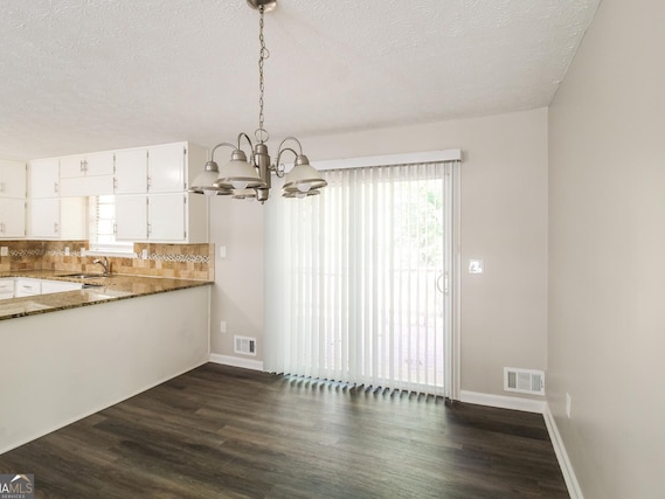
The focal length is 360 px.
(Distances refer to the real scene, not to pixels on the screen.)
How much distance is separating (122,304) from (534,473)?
10.9 feet

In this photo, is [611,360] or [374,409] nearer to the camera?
[611,360]

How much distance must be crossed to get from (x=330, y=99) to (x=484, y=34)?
1144 millimetres

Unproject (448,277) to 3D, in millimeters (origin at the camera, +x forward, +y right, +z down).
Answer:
(3097, 999, 241)

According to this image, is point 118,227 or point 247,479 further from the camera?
point 118,227

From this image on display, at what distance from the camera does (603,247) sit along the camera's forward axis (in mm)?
1530

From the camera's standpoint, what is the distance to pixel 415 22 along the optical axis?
171cm

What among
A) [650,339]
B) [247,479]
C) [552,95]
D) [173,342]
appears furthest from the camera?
[173,342]

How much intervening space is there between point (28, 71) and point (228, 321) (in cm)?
273

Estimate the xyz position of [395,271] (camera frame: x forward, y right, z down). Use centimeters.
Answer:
(326, 57, 20)

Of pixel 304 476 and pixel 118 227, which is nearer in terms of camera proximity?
pixel 304 476

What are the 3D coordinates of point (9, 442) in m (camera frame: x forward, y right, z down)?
(2.37, -2.12, 1.27)

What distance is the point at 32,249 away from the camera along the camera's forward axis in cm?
532

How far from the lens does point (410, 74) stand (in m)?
2.25

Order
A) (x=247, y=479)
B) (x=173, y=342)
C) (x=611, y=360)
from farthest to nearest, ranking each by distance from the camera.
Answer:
1. (x=173, y=342)
2. (x=247, y=479)
3. (x=611, y=360)

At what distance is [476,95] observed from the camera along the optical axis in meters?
2.57

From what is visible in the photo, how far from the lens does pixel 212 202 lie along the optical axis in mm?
4112

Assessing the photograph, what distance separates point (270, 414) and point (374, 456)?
37.6 inches

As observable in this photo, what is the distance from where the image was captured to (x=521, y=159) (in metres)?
2.89

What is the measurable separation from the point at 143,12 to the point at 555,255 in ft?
9.23

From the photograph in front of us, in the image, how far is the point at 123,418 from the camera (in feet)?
9.18

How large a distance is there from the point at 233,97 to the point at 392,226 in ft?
5.51

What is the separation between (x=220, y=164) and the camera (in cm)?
398
